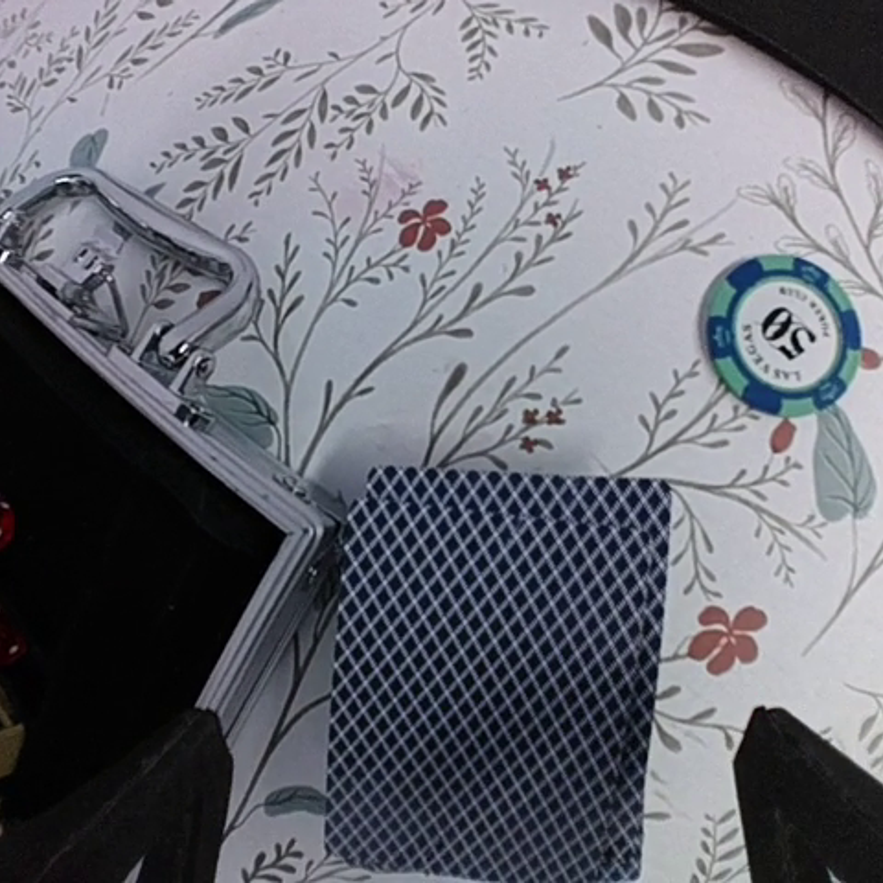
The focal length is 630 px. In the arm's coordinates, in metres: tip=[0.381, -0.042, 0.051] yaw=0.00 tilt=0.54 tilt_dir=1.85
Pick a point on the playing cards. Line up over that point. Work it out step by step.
Playing cards: pixel (495, 670)
Where the gripper would land: (502, 701)
Error right in the picture ≈ -0.001 m
Error up in the picture ≈ 0.007 m
Picture right, in the arm's axes = (cos(yaw), sin(yaw)) = (cos(0.00), sin(0.00)) = (1.000, 0.000)
Picture up, in the arm's axes = (-sin(yaw), cos(yaw)) = (0.000, 1.000)
Move = error right × picture right + error up × picture up = -0.001 × (1.000, 0.000) + 0.007 × (0.000, 1.000) = (-0.001, 0.007) m
Target = tip + move = (0.381, -0.042) + (-0.001, 0.007) = (0.380, -0.035) m
Length of the move = √((-0.001)² + 0.007²) = 0.007 m
Already lined up (within 0.02 m)? 0.007 < 0.02, so yes
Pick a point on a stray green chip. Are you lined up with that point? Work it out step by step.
Stray green chip: pixel (782, 332)
Where the gripper would land: (502, 701)
Error right in the picture ≈ 0.064 m
Error up in the picture ≈ 0.079 m
Picture right, in the arm's axes = (cos(yaw), sin(yaw)) = (cos(0.00), sin(0.00)) = (1.000, 0.000)
Picture up, in the arm's axes = (-sin(yaw), cos(yaw)) = (0.000, 1.000)
Move = error right × picture right + error up × picture up = 0.064 × (1.000, 0.000) + 0.079 × (0.000, 1.000) = (0.064, 0.079) m
Target = tip + move = (0.381, -0.042) + (0.064, 0.079) = (0.445, 0.037) m
Length of the move = √(0.064² + 0.079²) = 0.102 m
Lined up (within 0.02 m)? 0.102 ≥ 0.02, so no
